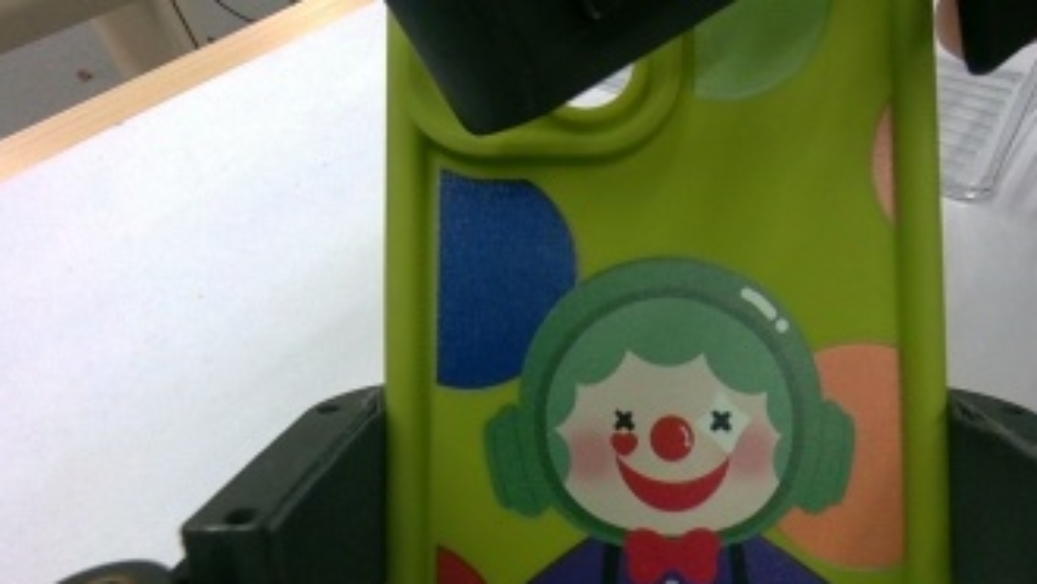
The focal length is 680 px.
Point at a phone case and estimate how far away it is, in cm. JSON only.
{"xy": [670, 557], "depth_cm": 8.3}
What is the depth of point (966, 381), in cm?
20.6
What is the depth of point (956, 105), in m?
0.288
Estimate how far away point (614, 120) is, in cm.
8.3
